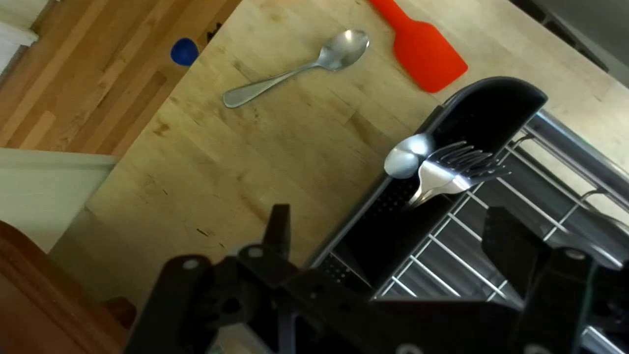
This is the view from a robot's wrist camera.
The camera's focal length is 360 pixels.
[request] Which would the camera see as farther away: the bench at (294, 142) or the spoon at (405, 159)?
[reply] The bench
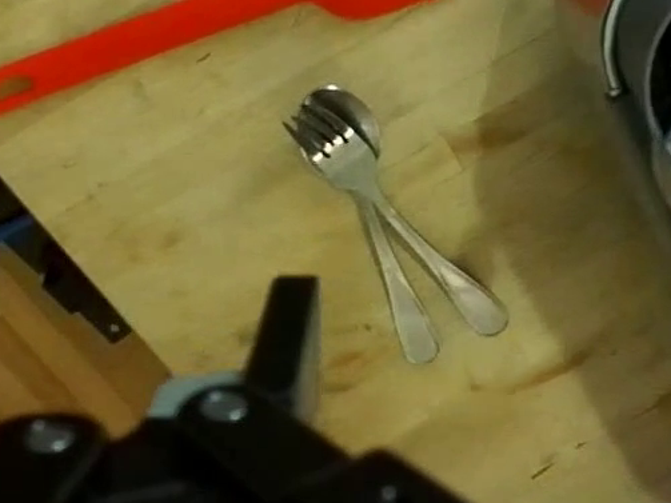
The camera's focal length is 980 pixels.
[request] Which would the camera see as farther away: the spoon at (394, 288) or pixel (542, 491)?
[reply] Pixel (542, 491)
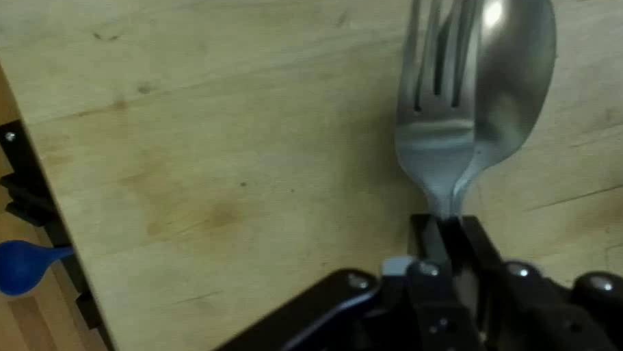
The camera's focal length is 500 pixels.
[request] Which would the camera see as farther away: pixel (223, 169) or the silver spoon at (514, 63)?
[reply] Pixel (223, 169)
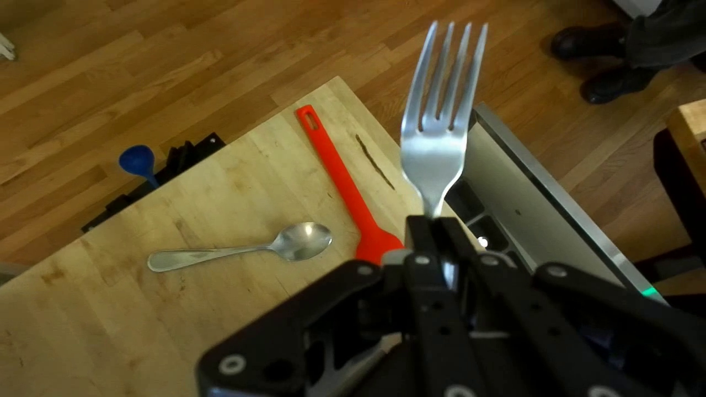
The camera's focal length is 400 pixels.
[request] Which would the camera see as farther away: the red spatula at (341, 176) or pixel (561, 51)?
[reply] Pixel (561, 51)
